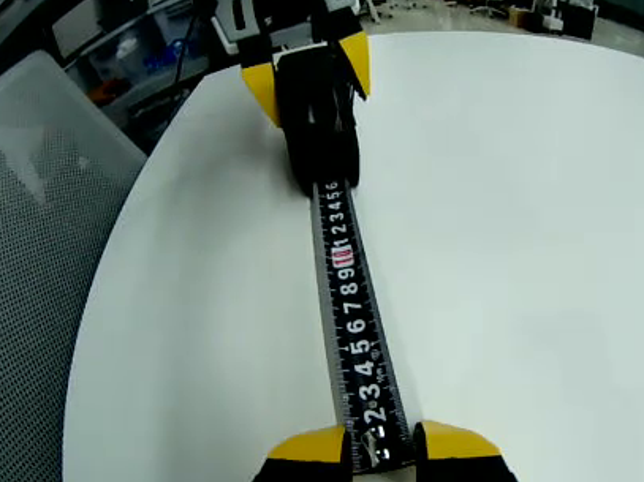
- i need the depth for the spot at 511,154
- 22.5 centimetres
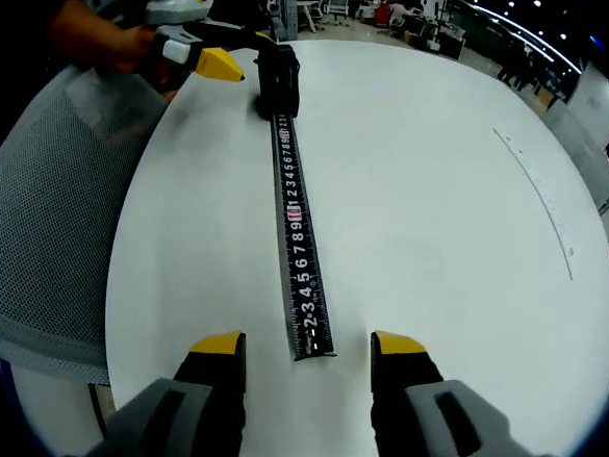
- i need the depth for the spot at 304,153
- 21.5 centimetres
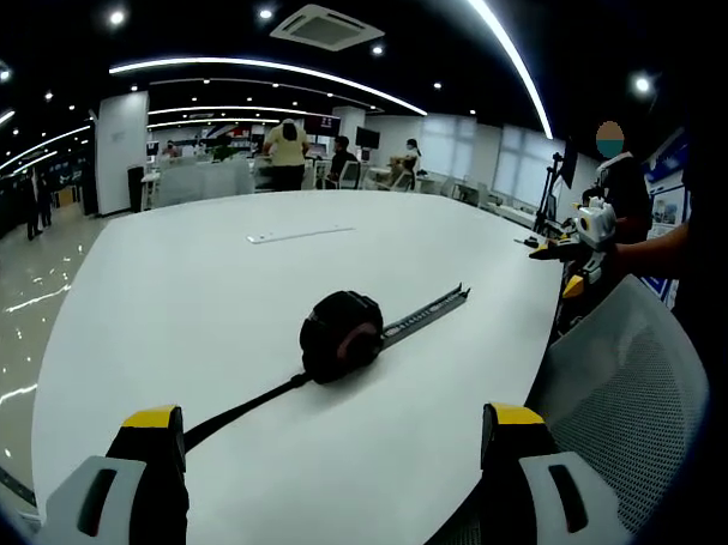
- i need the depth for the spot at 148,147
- 377.8 centimetres
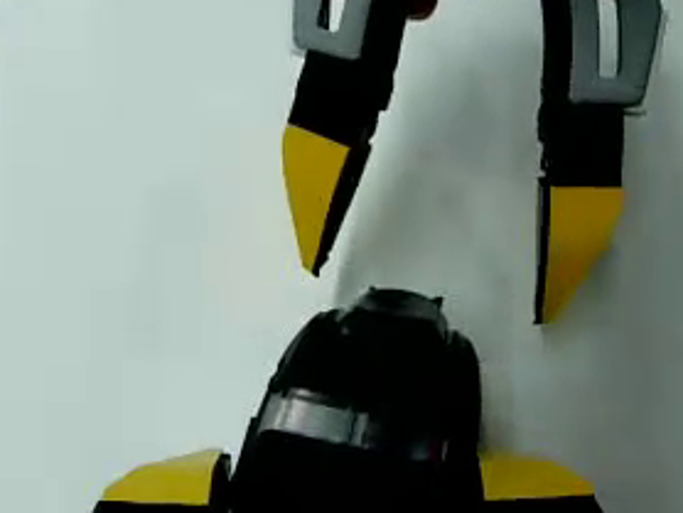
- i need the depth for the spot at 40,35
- 30.7 centimetres
